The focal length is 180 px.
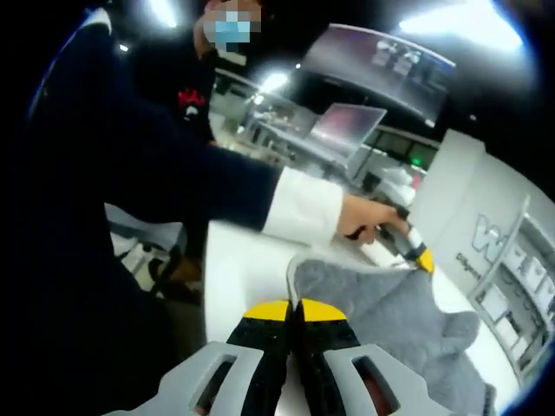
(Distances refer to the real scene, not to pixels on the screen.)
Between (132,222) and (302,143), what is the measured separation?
0.446 metres

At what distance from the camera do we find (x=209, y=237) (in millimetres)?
176

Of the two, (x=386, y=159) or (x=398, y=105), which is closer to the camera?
(x=398, y=105)

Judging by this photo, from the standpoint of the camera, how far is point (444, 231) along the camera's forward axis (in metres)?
1.961

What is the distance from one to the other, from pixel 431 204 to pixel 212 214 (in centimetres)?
284.9

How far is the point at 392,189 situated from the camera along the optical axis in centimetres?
28.4

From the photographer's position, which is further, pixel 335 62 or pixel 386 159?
pixel 386 159

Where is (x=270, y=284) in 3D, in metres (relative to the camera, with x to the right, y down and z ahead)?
(-0.017, 0.064, 0.163)

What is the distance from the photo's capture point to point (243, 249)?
18.8 centimetres

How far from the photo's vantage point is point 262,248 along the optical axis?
206 millimetres

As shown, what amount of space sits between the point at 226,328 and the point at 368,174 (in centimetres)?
428.0

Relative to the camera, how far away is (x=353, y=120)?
0.585m

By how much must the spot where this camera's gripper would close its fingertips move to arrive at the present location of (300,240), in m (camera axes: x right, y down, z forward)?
(0.004, -0.023, 0.116)

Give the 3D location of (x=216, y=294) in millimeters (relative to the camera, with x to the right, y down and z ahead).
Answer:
(-55, 60, 125)

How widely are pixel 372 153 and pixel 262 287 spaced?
15.552 feet

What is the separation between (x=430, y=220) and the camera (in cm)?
205.8

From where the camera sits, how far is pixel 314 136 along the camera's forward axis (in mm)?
754

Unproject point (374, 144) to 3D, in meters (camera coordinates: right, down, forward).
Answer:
(2.148, -1.812, 4.065)

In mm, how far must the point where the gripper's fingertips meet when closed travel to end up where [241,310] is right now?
50

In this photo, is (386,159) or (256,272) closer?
(256,272)

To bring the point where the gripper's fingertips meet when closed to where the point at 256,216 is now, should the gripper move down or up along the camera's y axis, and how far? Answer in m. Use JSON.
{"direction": "up", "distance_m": 0.055}

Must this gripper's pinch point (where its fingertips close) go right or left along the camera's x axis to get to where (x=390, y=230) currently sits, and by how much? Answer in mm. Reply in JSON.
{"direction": "right", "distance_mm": 163}

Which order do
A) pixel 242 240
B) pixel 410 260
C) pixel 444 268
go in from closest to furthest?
pixel 242 240 < pixel 410 260 < pixel 444 268

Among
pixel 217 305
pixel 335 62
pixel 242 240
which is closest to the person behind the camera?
pixel 217 305

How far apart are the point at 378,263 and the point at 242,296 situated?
0.994 ft

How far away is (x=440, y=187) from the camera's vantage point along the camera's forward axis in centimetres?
199.7

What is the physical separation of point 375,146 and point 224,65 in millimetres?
4258
